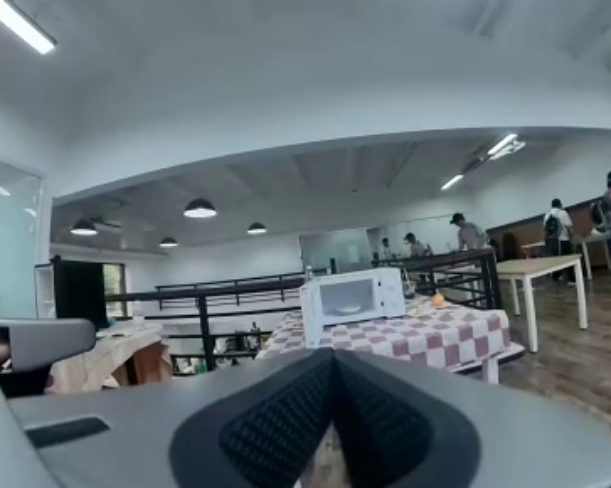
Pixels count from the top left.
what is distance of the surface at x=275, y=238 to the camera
526 cm

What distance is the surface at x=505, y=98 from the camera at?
186 cm

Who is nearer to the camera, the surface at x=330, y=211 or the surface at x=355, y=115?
The surface at x=355, y=115

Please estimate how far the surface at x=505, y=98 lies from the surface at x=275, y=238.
452 cm

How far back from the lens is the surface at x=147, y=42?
187 cm

